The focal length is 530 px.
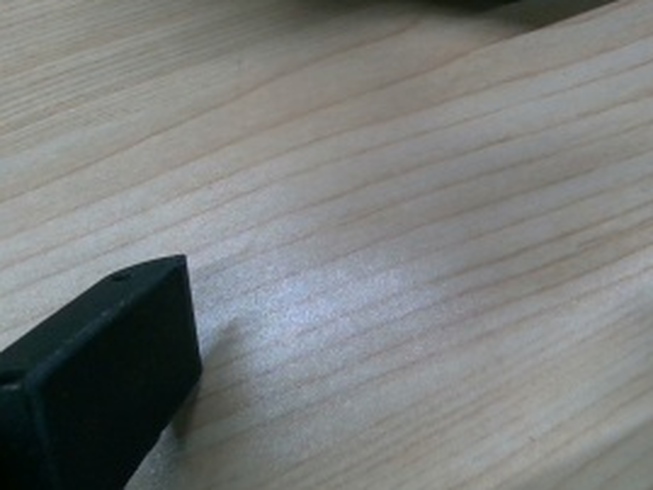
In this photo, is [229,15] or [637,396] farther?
[229,15]

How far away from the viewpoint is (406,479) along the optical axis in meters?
0.091

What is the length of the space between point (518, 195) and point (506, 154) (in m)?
0.012

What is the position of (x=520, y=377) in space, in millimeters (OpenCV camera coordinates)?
(37, 25, 97)

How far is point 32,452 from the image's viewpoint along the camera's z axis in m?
0.062

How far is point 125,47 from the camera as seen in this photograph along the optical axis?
0.497 ft

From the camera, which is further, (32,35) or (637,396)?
(32,35)

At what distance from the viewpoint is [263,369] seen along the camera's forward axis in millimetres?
104

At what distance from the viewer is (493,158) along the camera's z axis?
0.398 ft

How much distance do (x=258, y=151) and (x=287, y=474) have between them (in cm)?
7.3

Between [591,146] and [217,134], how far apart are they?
91 millimetres

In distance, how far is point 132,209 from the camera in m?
0.125

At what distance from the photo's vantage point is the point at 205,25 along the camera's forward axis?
15.3cm

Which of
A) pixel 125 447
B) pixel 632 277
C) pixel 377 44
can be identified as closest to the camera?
pixel 125 447

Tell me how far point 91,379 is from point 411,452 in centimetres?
5.4

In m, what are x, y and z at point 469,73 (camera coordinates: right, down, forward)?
(0.038, -0.045, 0.135)

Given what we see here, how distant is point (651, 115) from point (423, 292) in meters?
0.076

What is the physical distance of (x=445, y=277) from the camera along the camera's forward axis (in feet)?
0.356

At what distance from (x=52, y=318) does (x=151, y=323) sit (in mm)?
12

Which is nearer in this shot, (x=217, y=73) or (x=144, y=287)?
(x=144, y=287)

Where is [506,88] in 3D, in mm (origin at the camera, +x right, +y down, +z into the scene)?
(47, -41, 131)

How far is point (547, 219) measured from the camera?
0.368 feet

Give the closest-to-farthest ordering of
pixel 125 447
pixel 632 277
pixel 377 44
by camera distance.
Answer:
pixel 125 447
pixel 632 277
pixel 377 44
